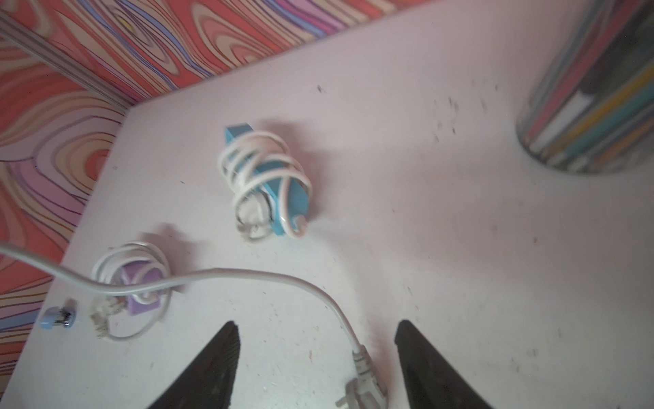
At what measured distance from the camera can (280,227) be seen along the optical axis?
0.244 meters

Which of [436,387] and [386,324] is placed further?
[386,324]

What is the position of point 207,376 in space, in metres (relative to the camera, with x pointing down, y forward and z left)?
(0.048, 0.068, 0.032)

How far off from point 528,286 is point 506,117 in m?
0.143

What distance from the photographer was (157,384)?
298 millimetres

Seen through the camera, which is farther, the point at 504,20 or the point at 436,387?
the point at 504,20

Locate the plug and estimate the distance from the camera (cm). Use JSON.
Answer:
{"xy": [365, 389], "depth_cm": 19.2}

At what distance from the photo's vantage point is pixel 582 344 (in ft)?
0.498

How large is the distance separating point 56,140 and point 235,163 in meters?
0.654

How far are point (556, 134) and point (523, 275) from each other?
0.099 meters

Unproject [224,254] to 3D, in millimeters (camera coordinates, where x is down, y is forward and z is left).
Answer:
(65, 319, 128)

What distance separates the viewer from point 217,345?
79 mm

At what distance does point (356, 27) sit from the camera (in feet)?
1.268

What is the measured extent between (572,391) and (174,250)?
1.479ft

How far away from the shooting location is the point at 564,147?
0.165 meters

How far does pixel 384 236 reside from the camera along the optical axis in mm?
229

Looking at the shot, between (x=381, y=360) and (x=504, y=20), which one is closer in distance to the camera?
(x=381, y=360)

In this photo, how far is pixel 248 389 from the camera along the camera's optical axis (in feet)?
0.796
